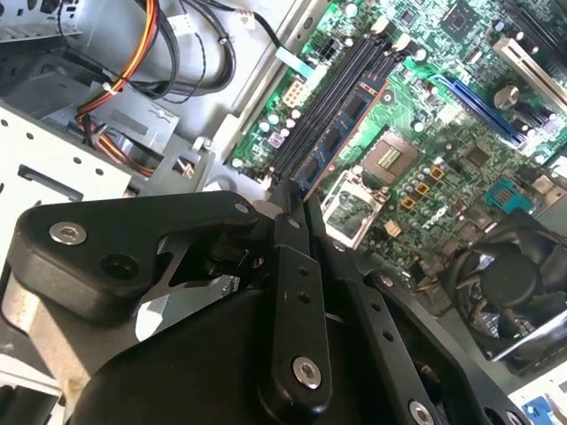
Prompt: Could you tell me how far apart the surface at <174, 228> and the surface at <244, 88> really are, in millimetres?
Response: About 234 mm

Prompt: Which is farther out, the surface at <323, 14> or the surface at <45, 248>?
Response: The surface at <323, 14>

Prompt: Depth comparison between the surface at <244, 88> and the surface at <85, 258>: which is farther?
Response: The surface at <244, 88>

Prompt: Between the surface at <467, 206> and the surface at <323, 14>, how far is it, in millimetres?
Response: About 223 mm

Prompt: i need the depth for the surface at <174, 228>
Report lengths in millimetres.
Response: About 86 mm

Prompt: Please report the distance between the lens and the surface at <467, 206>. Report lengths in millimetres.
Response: About 342 mm

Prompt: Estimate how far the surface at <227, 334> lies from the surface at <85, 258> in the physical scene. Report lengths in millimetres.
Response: About 31 mm

